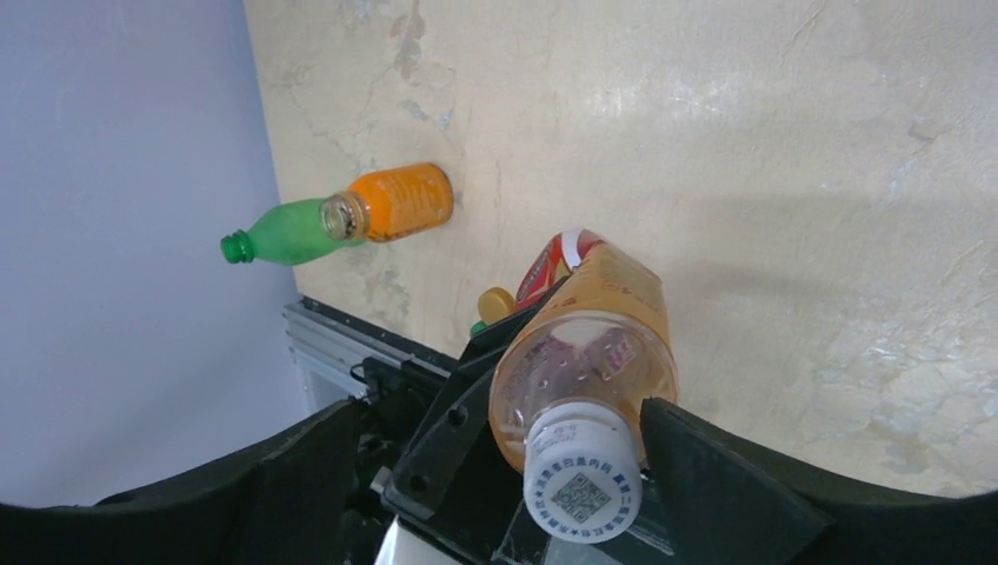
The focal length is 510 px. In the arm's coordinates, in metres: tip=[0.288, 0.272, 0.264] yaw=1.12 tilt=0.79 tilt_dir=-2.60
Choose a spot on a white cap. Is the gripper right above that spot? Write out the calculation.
White cap: pixel (584, 471)
Where the gripper would land: (532, 392)
Gap right in the image ~ 0.032 m
Gap up in the image ~ 0.000 m
Image right, in the arm's axes = (cos(yaw), sin(yaw)) = (cos(1.12), sin(1.12)) = (0.436, 0.900)
Image up, in the arm's axes = (-sin(yaw), cos(yaw)) = (-0.900, 0.436)
Move = gap right * image right + gap up * image up = 0.032 * (0.436, 0.900) + 0.000 * (-0.900, 0.436) = (0.014, 0.029) m
New position = tip + move = (0.288, 0.272) + (0.014, 0.029) = (0.302, 0.301) m
Length of the move = sqrt(0.014**2 + 0.029**2) = 0.032 m
Lined up (within 0.02 m)? 0.032 >= 0.02, so no
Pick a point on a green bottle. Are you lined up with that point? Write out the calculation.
Green bottle: pixel (285, 240)
Where the gripper would land: (532, 392)
Gap right in the image ~ -0.381 m
Gap up in the image ~ -0.033 m, after correcting for the viewing angle (in raw pixels, the point is above the landing spot)
Image right, in the arm's axes = (cos(yaw), sin(yaw)) = (cos(1.12), sin(1.12)) = (0.436, 0.900)
Image up, in the arm's axes = (-sin(yaw), cos(yaw)) = (-0.900, 0.436)
Move = gap right * image right + gap up * image up = -0.381 * (0.436, 0.900) + (-0.033) * (-0.900, 0.436) = (-0.136, -0.357) m
New position = tip + move = (0.288, 0.272) + (-0.136, -0.357) = (0.152, -0.085) m
Length of the move = sqrt((-0.136)**2 + (-0.357)**2) = 0.382 m
Lined up (within 0.02 m)? 0.382 >= 0.02, so no
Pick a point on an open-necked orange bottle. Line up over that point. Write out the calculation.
Open-necked orange bottle: pixel (397, 203)
Where the gripper would land: (532, 392)
Gap right in the image ~ -0.266 m
Gap up in the image ~ 0.009 m
Image right, in the arm's axes = (cos(yaw), sin(yaw)) = (cos(1.12), sin(1.12)) = (0.436, 0.900)
Image up, in the arm's axes = (-sin(yaw), cos(yaw)) = (-0.900, 0.436)
Move = gap right * image right + gap up * image up = -0.266 * (0.436, 0.900) + 0.009 * (-0.900, 0.436) = (-0.124, -0.235) m
New position = tip + move = (0.288, 0.272) + (-0.124, -0.235) = (0.164, 0.037) m
Length of the move = sqrt((-0.124)**2 + (-0.235)**2) = 0.266 m
Lined up before moving (within 0.02 m)? 0.266 >= 0.02, so no
